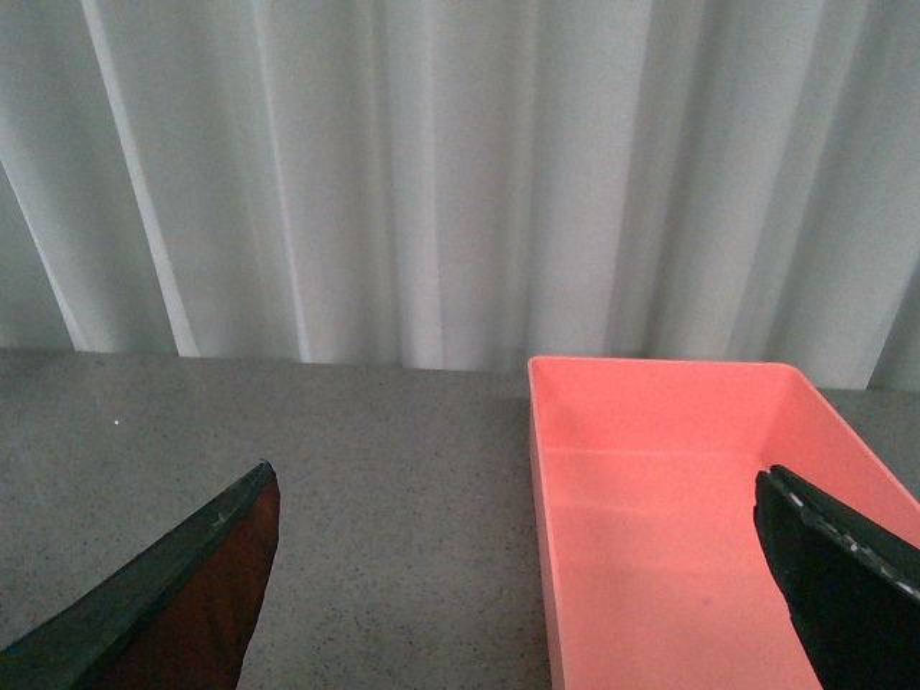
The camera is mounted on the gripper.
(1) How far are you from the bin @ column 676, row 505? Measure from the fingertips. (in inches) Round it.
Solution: 18 in
